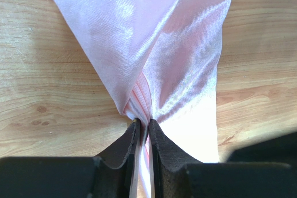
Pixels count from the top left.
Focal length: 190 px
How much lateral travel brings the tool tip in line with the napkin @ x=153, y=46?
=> 0.006 m right.
